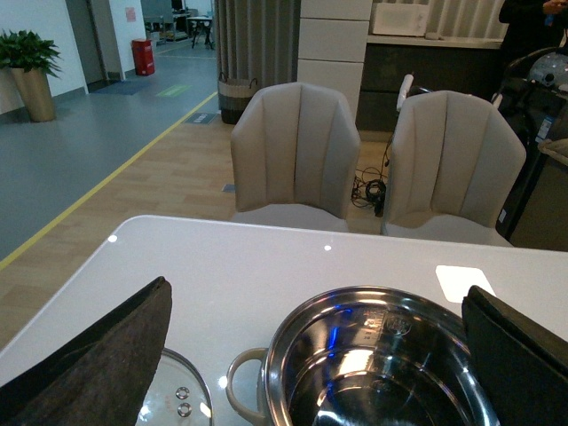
At what distance from the camera does the point at <247, 193> appear? (in centimeters) Roughly is fine.
142
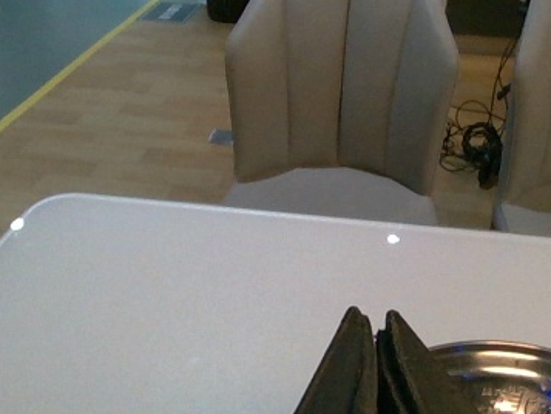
At what distance from the camera does the point at <295, 132> appear? (in centimeters) Roughly is fine.
143
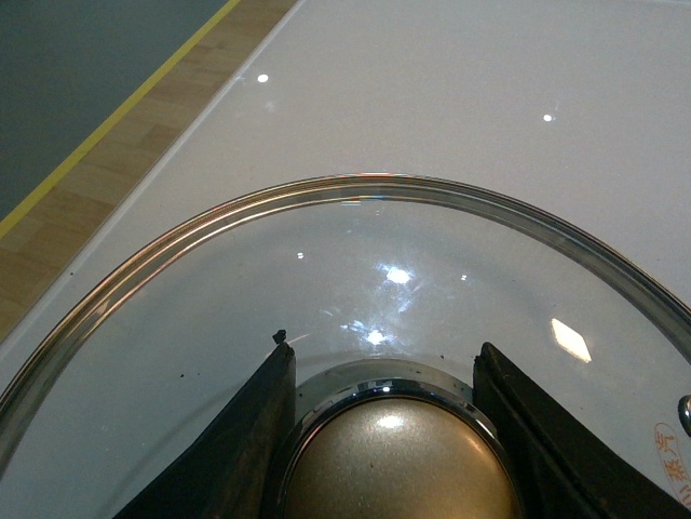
At what distance from the camera does the wooden floor @ <98, 184> appear? (in centimeters) Roughly is fine.
136
